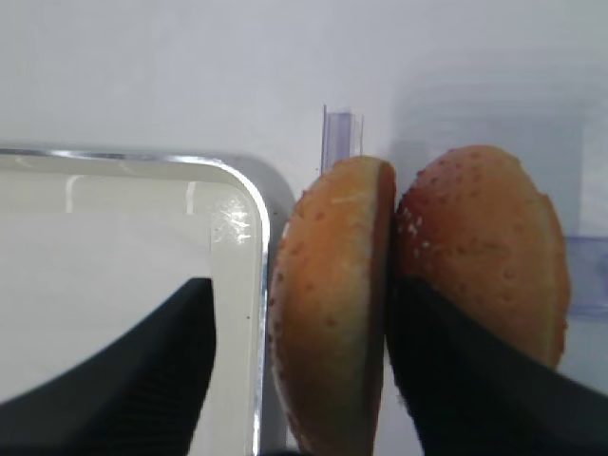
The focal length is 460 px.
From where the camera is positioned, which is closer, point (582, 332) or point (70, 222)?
point (582, 332)

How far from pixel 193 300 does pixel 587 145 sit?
169mm

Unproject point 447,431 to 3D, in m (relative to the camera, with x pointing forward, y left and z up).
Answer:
(0.085, -0.026, -0.040)

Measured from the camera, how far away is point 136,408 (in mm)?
69

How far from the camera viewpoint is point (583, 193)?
19.0 centimetres

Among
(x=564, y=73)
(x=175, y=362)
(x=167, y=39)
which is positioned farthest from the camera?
(x=167, y=39)

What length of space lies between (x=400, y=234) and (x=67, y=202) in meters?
0.165

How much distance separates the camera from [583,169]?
0.189 m

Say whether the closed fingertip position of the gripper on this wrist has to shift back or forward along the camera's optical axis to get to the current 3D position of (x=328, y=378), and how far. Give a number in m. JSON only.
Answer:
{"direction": "back", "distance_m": 0.025}

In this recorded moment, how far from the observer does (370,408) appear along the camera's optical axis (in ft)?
0.338

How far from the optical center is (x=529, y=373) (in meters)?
0.075

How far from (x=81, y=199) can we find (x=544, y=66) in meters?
0.212

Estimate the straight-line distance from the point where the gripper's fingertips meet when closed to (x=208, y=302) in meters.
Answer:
0.026

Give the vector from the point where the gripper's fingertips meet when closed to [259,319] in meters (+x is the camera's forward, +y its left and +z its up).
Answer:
(0.087, 0.021, -0.023)

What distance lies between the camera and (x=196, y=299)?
0.103 meters

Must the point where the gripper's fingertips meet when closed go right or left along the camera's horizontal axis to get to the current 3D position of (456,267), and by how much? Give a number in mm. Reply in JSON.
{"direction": "right", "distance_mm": 37}

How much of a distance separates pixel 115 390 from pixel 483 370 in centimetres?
5.7

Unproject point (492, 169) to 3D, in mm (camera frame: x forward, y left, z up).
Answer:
(124, -49, 12)

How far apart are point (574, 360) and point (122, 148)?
0.220 metres

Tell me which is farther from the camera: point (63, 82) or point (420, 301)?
point (63, 82)

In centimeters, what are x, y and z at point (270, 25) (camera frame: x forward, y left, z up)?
(20.4, 1.6, 8.2)

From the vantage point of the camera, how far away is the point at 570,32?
18.6cm

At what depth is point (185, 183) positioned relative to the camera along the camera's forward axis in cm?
21.3

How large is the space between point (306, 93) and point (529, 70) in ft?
0.301

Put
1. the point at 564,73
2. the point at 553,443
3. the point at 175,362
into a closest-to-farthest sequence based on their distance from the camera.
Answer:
the point at 553,443 < the point at 175,362 < the point at 564,73

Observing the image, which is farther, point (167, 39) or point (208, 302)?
point (167, 39)

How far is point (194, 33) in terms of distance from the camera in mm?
209
